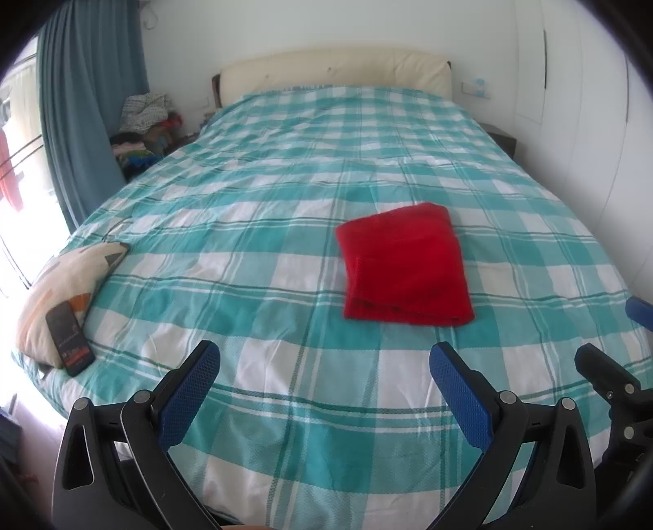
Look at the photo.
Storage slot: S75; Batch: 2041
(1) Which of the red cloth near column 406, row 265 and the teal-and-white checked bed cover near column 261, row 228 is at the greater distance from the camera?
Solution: The teal-and-white checked bed cover
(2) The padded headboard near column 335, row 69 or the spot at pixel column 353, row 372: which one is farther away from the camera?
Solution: The padded headboard near column 335, row 69
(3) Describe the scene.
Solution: A bedroom is seen from the foot of a large bed with a checked cover and a pale headboard. A folded cloth lies on the bed, and a cushion with a dark handheld device on it sits near the left edge. There is a curtain and a bright window on the left, and white cupboards on the right.
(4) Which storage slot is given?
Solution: The storage slot is S75.
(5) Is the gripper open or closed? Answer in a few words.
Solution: It is open.
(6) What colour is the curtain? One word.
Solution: Blue
